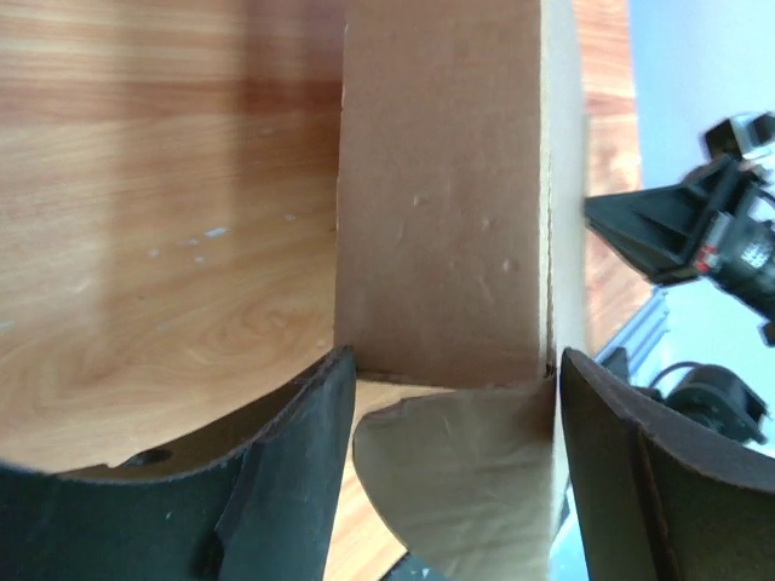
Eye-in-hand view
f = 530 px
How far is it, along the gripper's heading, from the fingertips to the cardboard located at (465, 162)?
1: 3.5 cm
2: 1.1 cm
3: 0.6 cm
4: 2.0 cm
1: 3.5 cm
